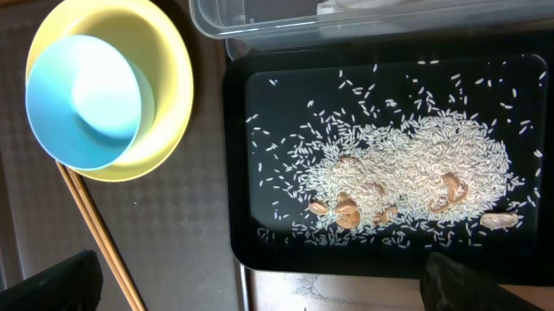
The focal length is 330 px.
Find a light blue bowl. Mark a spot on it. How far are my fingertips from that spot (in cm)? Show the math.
Where the fingertips would meet: pixel (256, 280), depth ≈ 9.5 cm
Light blue bowl: pixel (87, 121), depth ≈ 34.3 cm
Ahead = object depth - fingertip depth = 34.3 - 9.5 = 24.8 cm
Right of the fingertips ≈ -18.0 cm
Down from the fingertips ≈ -7.7 cm
Distance = sqrt(ahead^2 + right^2 + down^2) = sqrt(24.8^2 + (-18.0)^2 + (-7.7)^2) = 31.6 cm
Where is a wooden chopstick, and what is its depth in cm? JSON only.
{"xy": [72, 179], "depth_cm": 35.2}
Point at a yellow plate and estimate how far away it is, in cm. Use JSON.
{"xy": [107, 13], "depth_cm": 31.6}
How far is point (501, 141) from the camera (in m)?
0.268
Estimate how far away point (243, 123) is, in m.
0.312
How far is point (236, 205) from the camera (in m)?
0.310
